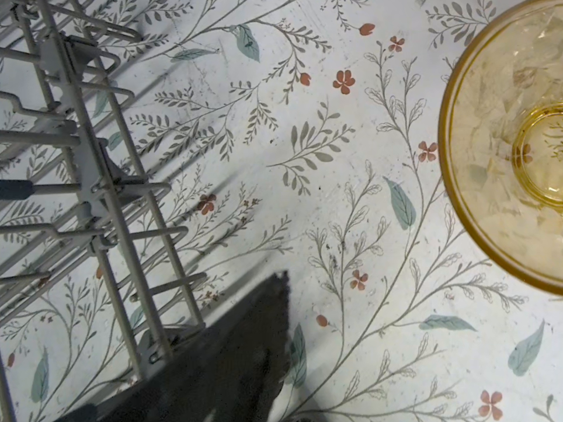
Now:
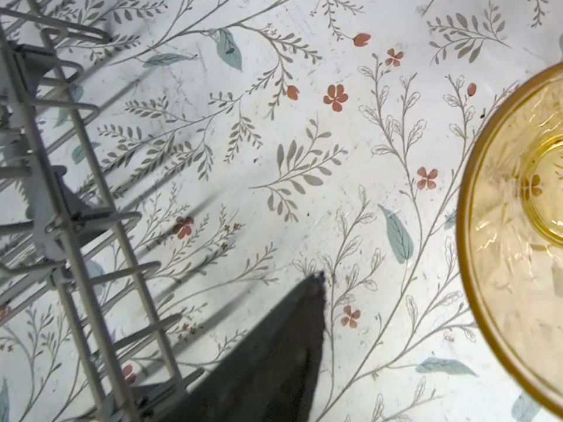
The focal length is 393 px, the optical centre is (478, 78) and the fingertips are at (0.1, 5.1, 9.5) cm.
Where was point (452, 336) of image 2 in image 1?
[452, 294]
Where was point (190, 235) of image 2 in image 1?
[213, 211]
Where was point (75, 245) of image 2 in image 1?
[117, 204]
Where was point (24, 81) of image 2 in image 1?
[72, 66]
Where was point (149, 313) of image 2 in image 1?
[179, 277]
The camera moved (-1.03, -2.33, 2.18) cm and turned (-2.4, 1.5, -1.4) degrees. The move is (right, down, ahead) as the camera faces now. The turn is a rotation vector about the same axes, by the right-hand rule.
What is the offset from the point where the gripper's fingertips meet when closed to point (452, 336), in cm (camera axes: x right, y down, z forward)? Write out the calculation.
In image 1: (452, 294)
Lens distortion: small
Without the rotation = (452, 294) rotated by (2.4, -1.5, 1.4) degrees = (437, 273)
Disparity in y = 273 - 336 = -63 px
Pixels from centre = 273 - 78 = 195 px
Depth = (focal length * move down - pixels from centre * move ahead) / disparity = (393 * (-2.33) - 195 * 2.18) / (-63) = (-915.69 - 425.1) / (-63) = -1340.79 / (-63) = 21.3 cm
Right of the camera ~ -1.4 cm
Down from the camera ~ 13.1 cm
Offset = (right, down, depth) - fingertips = (-1.4, 13.1, 21.3) - (0.1, 5.1, 9.5) = (-1.5, 8.0, 11.8) cm
Between the fingers? no
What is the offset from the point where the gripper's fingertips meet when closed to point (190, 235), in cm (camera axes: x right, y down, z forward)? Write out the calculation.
In image 1: (213, 211)
Lens distortion: small
Without the rotation = (213, 211) rotated by (2.4, -1.5, 1.4) degrees = (198, 189)
Disparity in y = 189 - 235 = -46 px
Pixels from centre = 189 - 78 = 111 px
Depth = (focal length * move down - pixels from centre * move ahead) / disparity = (393 * (-2.33) - 111 * 2.18) / (-46) = (-915.69 - 241.98) / (-46) = -1157.67 / (-46) = 25.2 cm
Right of the camera ~ -18.5 cm
Down from the camera ~ 9.4 cm
Offset = (right, down, depth) - fingertips = (-18.5, 9.4, 25.2) - (0.1, 5.1, 9.5) = (-18.6, 4.3, 15.7) cm
Between the fingers? no
